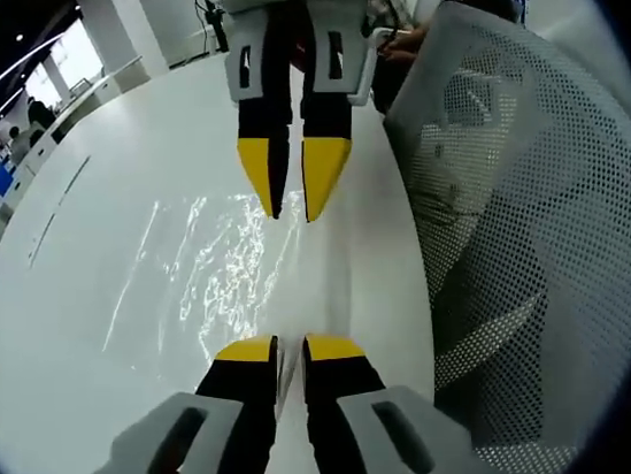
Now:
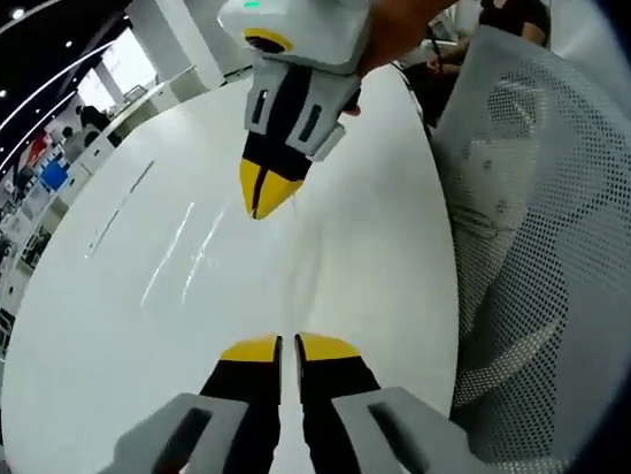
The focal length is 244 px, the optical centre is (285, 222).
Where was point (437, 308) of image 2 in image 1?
[406, 302]
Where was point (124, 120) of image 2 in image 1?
[69, 115]
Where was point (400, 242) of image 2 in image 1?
[357, 230]
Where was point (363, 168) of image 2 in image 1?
hidden
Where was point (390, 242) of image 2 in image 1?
[346, 231]
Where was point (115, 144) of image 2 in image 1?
[58, 141]
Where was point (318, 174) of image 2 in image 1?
hidden
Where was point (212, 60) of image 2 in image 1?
[158, 50]
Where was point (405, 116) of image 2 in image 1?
hidden
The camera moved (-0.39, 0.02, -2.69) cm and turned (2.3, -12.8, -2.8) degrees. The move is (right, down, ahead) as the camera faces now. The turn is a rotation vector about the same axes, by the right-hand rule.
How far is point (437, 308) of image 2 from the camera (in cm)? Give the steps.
In image 1: (406, 302)
Lens distortion: too large to triangulate
Estimated depth ≈ 15.2 cm
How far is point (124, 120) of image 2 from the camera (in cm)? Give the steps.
In image 1: (69, 115)
Lens distortion: too large to triangulate
Estimated depth ≈ 238.7 cm
